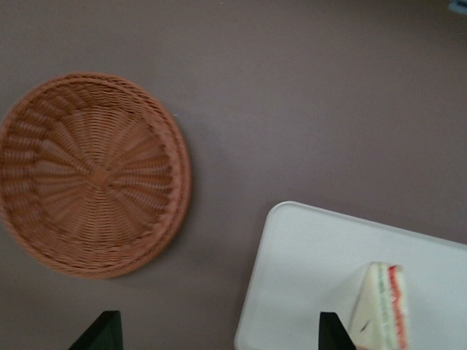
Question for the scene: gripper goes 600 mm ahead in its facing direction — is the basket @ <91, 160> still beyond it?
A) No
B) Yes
A)
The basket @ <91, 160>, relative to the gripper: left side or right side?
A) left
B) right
A)
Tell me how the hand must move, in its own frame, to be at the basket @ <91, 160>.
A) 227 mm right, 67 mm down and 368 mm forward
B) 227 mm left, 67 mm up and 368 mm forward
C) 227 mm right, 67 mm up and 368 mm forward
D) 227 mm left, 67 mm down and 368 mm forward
B)
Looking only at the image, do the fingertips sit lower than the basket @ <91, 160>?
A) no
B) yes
B)
